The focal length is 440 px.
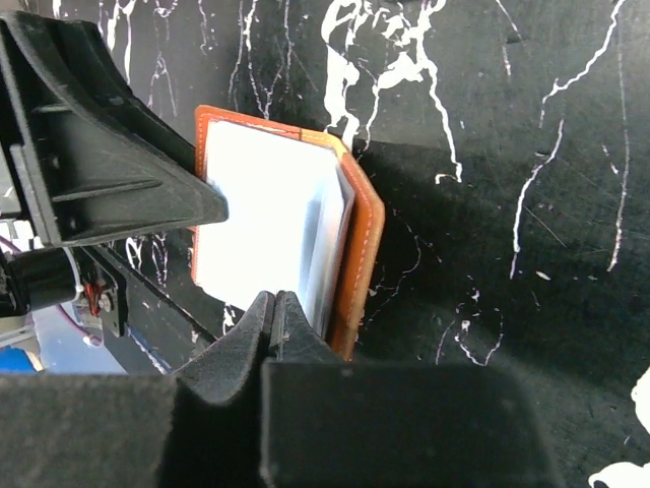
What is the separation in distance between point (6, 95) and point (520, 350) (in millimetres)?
239

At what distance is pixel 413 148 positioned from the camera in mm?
174

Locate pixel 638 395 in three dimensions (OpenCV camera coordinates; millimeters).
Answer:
(97, 47, 141)

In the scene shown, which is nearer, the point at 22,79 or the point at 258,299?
the point at 258,299

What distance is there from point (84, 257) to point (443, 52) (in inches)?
16.46

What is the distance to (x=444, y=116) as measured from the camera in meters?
0.163

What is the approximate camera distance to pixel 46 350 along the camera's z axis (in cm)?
68.5

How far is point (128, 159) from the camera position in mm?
199

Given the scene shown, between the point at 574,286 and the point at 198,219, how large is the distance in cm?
16.1

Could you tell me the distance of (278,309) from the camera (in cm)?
12.1

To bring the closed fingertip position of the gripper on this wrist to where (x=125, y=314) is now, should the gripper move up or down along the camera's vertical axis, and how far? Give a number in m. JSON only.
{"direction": "down", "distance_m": 0.050}

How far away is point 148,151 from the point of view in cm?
19.7

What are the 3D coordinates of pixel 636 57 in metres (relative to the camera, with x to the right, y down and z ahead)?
(0.084, -0.051, 0.124)

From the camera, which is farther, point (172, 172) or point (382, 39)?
point (172, 172)

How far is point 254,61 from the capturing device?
22.1 cm

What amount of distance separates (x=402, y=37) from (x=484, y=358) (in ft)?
0.413

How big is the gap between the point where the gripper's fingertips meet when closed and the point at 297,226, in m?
0.051

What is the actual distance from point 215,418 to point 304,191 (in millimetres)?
149

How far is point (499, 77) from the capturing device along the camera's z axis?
0.485ft

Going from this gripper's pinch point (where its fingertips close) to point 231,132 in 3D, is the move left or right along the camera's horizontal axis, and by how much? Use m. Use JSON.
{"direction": "left", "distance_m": 0.028}

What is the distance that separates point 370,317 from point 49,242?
0.510ft

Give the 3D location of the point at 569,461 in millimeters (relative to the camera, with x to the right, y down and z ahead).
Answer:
(87, 77, 160)

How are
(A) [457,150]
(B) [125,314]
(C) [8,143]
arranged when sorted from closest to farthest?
(A) [457,150] → (C) [8,143] → (B) [125,314]

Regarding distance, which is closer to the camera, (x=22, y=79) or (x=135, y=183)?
(x=22, y=79)

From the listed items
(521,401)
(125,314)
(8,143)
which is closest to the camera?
(521,401)

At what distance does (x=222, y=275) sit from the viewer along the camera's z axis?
0.748ft

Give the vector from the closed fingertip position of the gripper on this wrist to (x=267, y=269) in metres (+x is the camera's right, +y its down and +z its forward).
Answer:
(-0.010, -0.007, 0.059)
